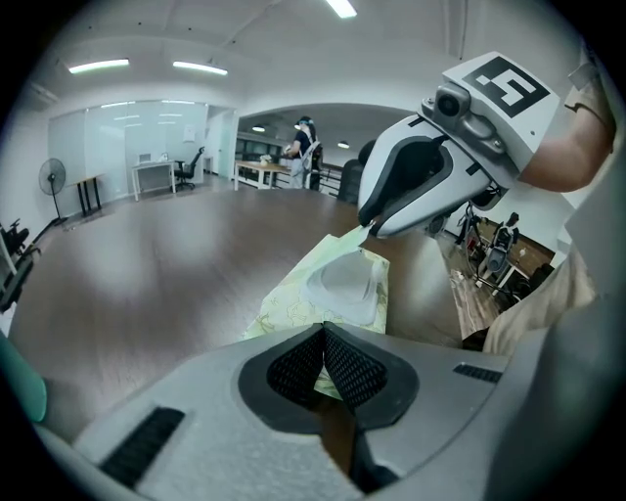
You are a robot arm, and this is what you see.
Q: Depth of the point at (342, 285) from the viewer (inches)? A rough figure will do.
A: 5
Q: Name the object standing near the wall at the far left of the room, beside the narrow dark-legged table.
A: a standing fan
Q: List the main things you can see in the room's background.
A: fan, desks, office chair, person, ceiling lights
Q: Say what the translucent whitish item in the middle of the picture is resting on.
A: a yellow-green patterned sheet
